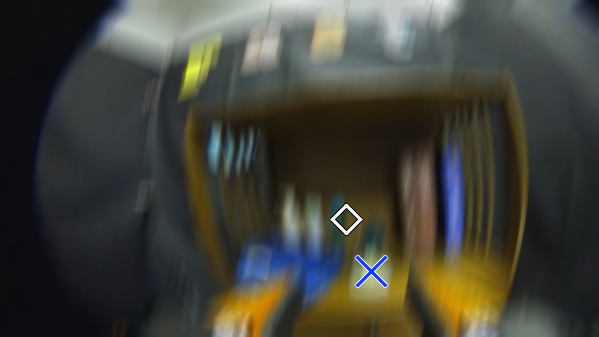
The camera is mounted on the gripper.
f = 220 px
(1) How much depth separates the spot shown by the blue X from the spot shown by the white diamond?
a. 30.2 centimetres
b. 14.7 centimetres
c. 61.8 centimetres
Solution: a.
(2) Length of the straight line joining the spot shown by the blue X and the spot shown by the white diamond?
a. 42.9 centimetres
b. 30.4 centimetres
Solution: b.
